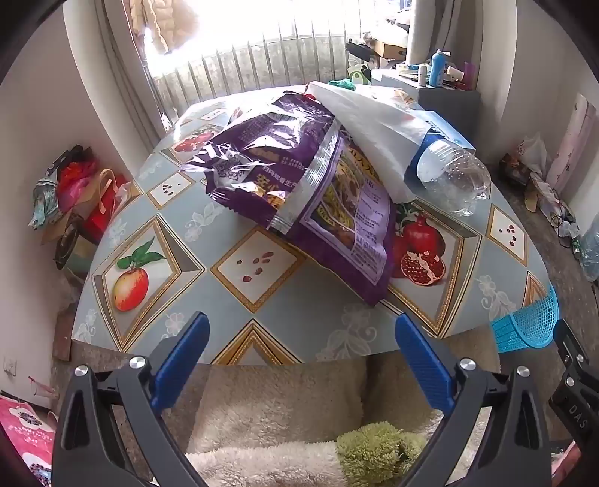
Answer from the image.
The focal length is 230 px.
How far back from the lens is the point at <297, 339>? ~169 mm
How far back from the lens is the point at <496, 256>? ~178 mm
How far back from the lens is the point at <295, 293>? ~190 mm
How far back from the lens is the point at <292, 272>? ~202 mm
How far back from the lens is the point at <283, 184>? ~144 mm
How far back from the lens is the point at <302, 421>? ~154 mm
